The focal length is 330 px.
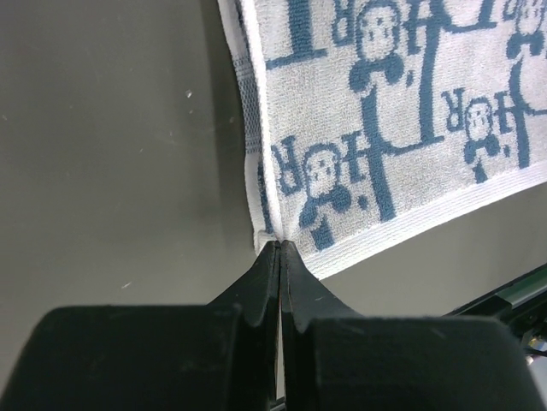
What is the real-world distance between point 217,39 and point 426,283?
0.791ft

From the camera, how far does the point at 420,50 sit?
16.6 cm

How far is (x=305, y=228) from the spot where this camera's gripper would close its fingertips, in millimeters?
20

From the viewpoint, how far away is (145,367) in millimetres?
31

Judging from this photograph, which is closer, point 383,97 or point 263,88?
point 263,88

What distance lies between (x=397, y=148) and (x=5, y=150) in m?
0.171

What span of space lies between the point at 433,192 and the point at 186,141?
0.142 meters

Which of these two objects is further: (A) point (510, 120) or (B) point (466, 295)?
(B) point (466, 295)

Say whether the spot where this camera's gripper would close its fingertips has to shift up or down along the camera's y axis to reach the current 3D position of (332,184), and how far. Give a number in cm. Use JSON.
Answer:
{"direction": "up", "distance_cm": 3.0}

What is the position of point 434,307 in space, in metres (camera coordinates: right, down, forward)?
(0.140, 0.091, 0.296)

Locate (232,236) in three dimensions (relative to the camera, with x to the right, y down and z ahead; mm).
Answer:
(-23, 16, 170)

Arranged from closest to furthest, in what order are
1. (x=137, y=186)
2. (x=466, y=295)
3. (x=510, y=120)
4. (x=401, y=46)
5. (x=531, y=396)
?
(x=531, y=396) → (x=137, y=186) → (x=401, y=46) → (x=510, y=120) → (x=466, y=295)

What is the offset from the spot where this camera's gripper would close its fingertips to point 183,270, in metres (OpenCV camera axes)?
(-0.048, 0.012, 0.016)

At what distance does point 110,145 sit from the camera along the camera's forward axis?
0.419ft

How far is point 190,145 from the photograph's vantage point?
0.141 m

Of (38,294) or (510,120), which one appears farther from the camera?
(510,120)

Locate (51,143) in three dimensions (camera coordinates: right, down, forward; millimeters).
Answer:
(-81, -22, 119)

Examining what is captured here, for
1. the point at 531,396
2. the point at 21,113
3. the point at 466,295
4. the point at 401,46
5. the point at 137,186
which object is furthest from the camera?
the point at 466,295

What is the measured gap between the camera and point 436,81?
17.7cm

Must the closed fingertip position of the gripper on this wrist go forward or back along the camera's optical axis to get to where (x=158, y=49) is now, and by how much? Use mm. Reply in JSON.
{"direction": "back", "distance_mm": 28}

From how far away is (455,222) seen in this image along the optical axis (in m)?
0.254

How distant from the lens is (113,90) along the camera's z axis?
0.120m

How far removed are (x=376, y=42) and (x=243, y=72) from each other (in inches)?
2.60

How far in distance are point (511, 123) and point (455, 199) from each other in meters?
0.062

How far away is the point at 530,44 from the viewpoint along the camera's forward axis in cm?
19.8

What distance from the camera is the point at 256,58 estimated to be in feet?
0.432

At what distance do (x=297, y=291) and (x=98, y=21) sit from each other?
0.109 metres
